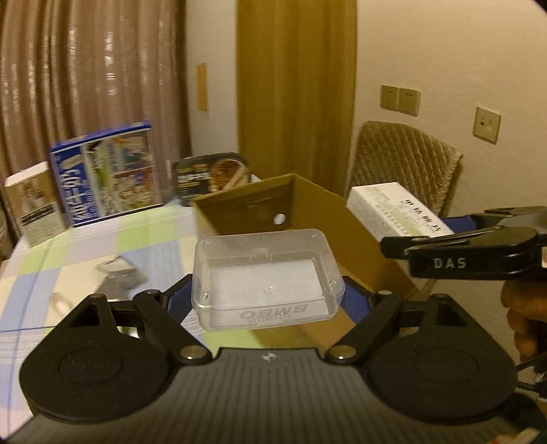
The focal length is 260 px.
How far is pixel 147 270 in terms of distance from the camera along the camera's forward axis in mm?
439

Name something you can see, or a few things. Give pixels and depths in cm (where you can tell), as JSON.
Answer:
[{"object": "small white box", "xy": [30, 208]}, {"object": "open cardboard box", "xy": [342, 218], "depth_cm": 42.0}, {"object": "clear plastic case", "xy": [267, 276]}, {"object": "medicine box", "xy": [393, 208], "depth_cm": 23.4}, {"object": "silver packet", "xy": [119, 273], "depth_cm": 38.2}, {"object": "blue milk carton", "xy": [106, 178], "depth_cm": 54.1}]

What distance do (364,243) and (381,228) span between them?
174 mm

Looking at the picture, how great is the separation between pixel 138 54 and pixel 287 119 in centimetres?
103.6

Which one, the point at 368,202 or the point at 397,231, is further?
the point at 368,202

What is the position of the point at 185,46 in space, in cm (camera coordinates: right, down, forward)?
(-48.5, -98.8, 118.7)

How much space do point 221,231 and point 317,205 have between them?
184 millimetres

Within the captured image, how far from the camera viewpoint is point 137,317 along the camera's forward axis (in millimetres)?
85

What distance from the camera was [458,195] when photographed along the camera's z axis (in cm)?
63.9

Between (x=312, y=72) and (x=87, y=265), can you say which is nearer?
(x=87, y=265)

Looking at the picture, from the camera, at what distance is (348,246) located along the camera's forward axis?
1.394 feet

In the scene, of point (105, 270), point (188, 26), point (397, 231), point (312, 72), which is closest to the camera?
point (397, 231)

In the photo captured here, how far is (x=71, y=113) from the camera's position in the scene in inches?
40.58

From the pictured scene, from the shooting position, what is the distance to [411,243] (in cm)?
17.5

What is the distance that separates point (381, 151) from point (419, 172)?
0.575ft

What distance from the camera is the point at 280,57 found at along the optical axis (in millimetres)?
711

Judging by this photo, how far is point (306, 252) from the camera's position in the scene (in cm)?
14.9

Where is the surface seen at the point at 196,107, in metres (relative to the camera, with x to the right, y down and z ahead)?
(-0.370, -0.560, 1.189)
